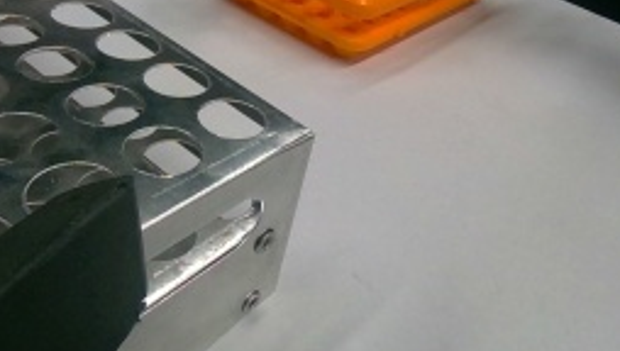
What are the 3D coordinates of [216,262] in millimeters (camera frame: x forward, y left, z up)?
(151, 26, -24)

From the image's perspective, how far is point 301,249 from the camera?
0.216 meters

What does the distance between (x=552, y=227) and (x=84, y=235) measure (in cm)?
23.8

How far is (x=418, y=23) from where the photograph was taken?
0.374 m

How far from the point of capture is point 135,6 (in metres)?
0.345

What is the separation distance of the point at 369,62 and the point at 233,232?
0.223 m

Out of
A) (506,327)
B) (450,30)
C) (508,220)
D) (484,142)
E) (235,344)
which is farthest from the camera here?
(450,30)

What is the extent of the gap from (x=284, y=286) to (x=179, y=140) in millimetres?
85

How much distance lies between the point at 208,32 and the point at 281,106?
8.3 cm

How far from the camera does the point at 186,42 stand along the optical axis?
1.058 feet

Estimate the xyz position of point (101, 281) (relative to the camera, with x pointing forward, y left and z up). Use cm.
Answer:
(7.8, 2.9, -1.5)

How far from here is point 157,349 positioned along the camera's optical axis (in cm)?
15.1

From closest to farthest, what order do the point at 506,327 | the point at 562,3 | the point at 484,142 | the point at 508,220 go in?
the point at 506,327 < the point at 508,220 < the point at 484,142 < the point at 562,3

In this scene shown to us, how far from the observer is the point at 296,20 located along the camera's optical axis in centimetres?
33.9

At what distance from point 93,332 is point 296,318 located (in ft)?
0.399

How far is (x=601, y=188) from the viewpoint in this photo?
0.289 meters

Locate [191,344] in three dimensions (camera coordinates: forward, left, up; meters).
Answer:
(0.167, 0.036, -0.052)

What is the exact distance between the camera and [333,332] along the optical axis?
0.190 metres

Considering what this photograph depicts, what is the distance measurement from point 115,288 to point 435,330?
14.6 cm

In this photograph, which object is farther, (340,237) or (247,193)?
(340,237)

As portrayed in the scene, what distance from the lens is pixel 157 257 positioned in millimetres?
138

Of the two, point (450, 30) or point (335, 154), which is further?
point (450, 30)

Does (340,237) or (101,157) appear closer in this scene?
(101,157)
